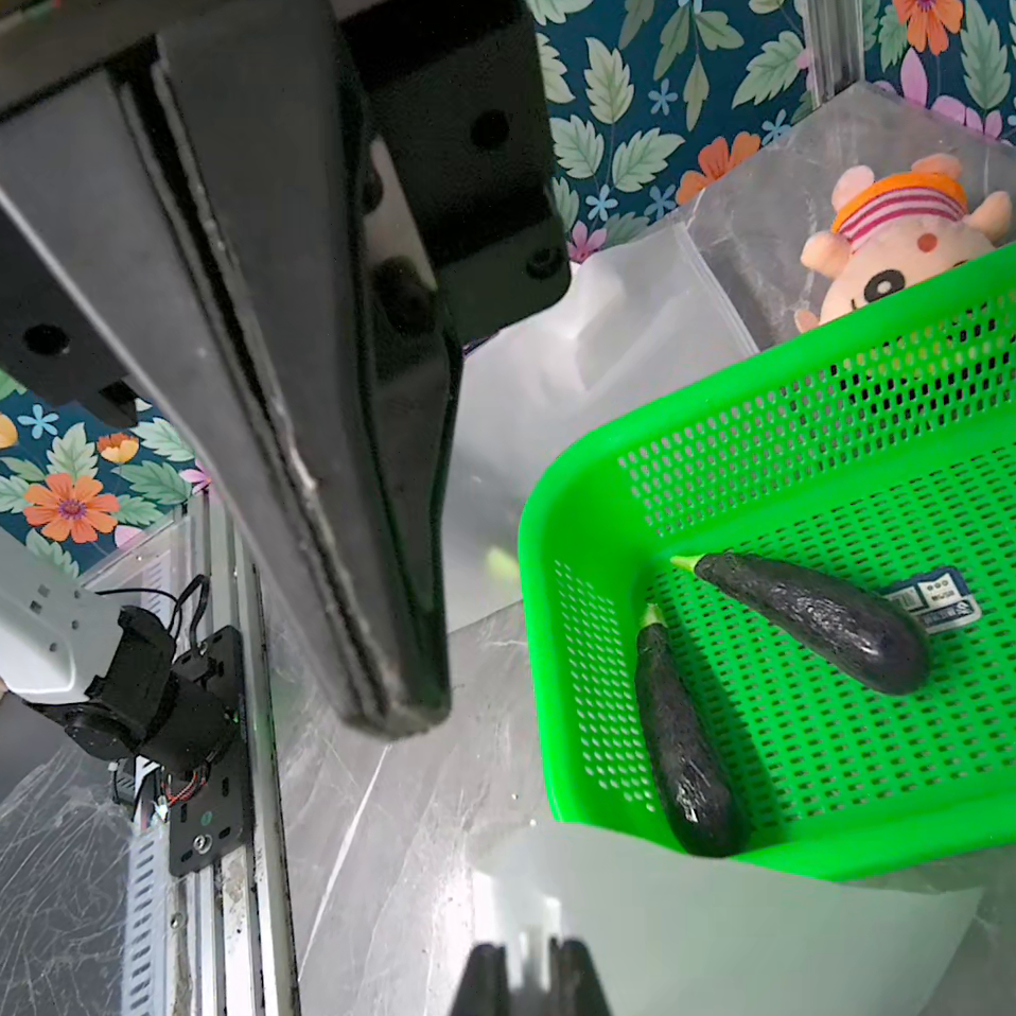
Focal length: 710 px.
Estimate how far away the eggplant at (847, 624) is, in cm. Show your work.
Actual size ≈ 12.0 cm
Opposite edges: (736, 553), (926, 675)
Size in the image = sqrt((926 - 736)^2 + (675 - 553)^2) = 226 px
Depth = focal length * actual size / size in the image = 710 * 12.0 / 226 = 37.7 cm
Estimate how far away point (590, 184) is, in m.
0.733
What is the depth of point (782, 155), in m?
0.672
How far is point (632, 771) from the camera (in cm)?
39.9
